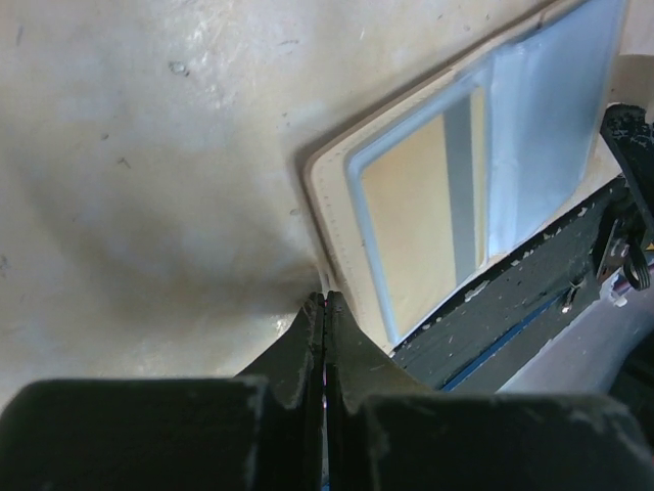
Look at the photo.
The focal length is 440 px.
Along the camera's depth axis, how much farther is pixel (413, 359) than pixel (38, 108)?
A) 4 centimetres B) 7 centimetres C) 14 centimetres D) 2 centimetres
C

Give the depth of pixel (7, 214) relative to the camera.
A) 8 centimetres B) 13 centimetres
A

Figure out whether pixel (442, 336) or pixel (268, 305) is nearer the camera.
A) pixel (442, 336) B) pixel (268, 305)
B

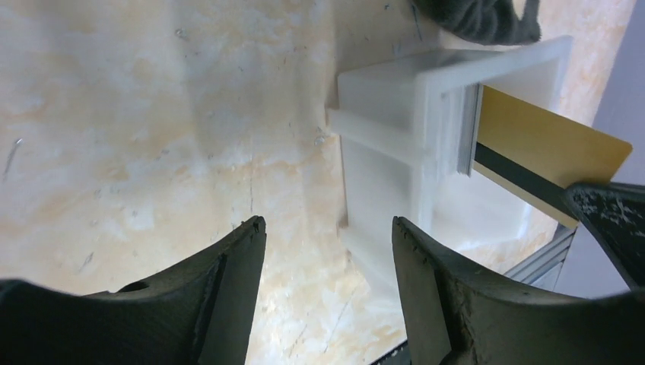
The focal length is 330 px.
Along the camera's depth axis, how much farther is pixel (472, 192) than pixel (68, 84)?
A) 78 centimetres B) 14 centimetres C) 44 centimetres D) 25 centimetres
B

Give the depth of pixel (80, 166) relative to the camera.
A) 8 centimetres B) 14 centimetres
B

Figure out whether pixel (324, 62) or pixel (285, 317) is nearer the camera.
A) pixel (285, 317) B) pixel (324, 62)
B

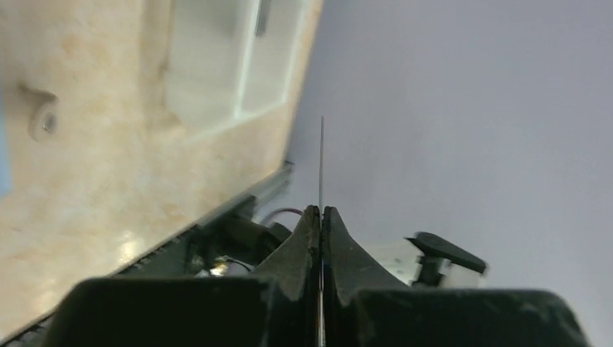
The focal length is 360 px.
Along the camera's depth axis, how much farther is pixel (22, 123) than pixel (206, 278)?
A) 34 centimetres B) 18 centimetres C) 61 centimetres
B

Give the depth of pixel (562, 75) relative to the camera.
A) 298 centimetres B) 64 centimetres C) 29 centimetres D) 138 centimetres
B

Figure out whether pixel (191, 145) or pixel (551, 188) is nearer the camera.
A) pixel (551, 188) B) pixel (191, 145)
B

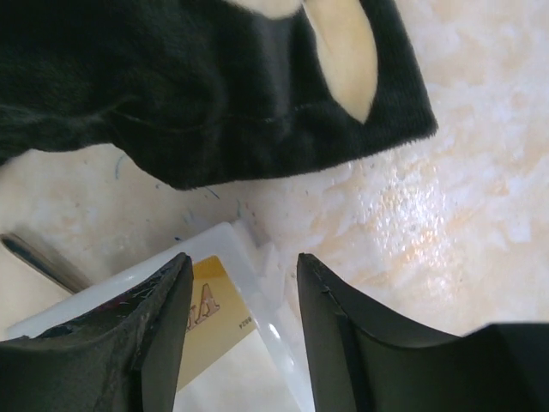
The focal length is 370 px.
Along the camera's depth axis, how much farther is pixel (280, 249) than pixel (386, 40)?
A) 12 centimetres B) 6 centimetres C) 3 centimetres
C

Give the depth of pixel (202, 25) relative to the camera.
A) 15 centimetres B) 7 centimetres
A

Figure out whether pixel (20, 166) or pixel (427, 364) is nearer the camera.
A) pixel (427, 364) B) pixel (20, 166)
A

